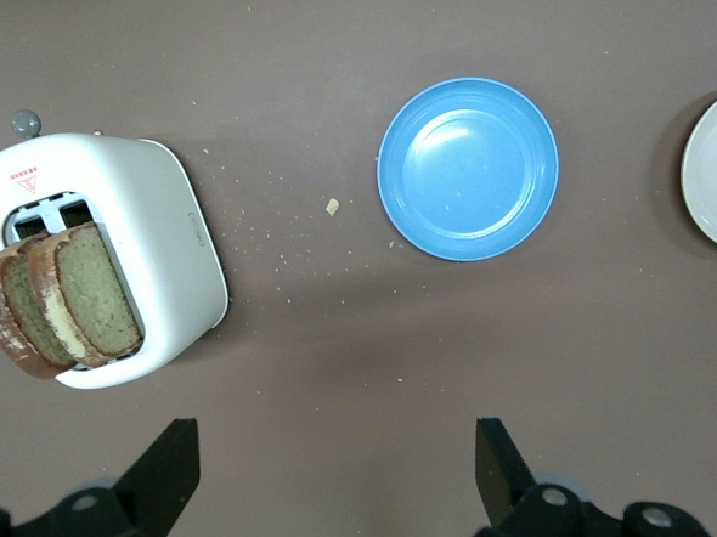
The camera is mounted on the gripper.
In image terms, to be aligned with the gripper, the toaster must travel to the right.
Side of the gripper the blue plate at [468, 159] is on (as seen in the image): right
